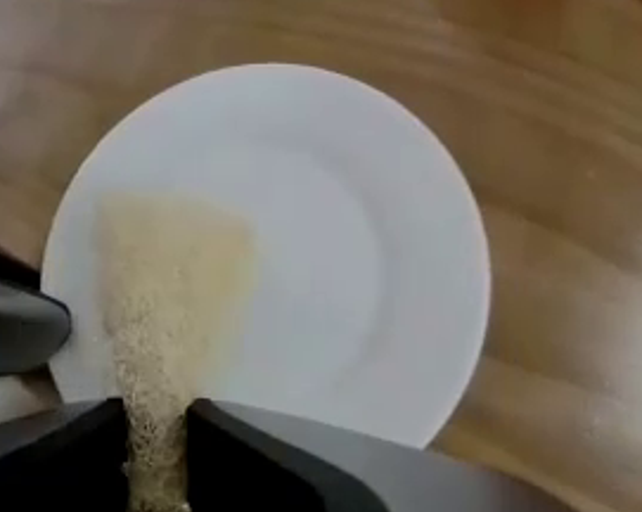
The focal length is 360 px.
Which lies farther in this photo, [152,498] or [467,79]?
[467,79]

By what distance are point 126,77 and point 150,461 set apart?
16.5cm

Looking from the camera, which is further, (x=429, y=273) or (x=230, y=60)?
(x=230, y=60)

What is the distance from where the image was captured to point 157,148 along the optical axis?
122mm

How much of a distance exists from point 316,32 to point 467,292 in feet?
0.387

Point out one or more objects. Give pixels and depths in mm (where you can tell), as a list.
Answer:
- pale yellow mesh sponge (167, 290)
- plate (351, 231): 121 mm

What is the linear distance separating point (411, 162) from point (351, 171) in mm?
19

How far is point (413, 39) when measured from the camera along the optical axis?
14.3cm

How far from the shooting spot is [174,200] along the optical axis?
0.392ft

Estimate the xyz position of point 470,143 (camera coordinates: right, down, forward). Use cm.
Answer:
(5.5, -3.9, 13.3)

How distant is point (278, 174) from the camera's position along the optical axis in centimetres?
12.4

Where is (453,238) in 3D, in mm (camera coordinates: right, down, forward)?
(40, -5, 115)

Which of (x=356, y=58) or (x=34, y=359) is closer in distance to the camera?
(x=34, y=359)

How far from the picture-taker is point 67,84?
0.143 meters

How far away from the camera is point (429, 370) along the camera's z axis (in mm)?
111

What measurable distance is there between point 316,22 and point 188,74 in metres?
0.062

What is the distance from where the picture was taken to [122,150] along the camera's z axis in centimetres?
12.1

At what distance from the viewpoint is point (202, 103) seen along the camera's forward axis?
0.125m
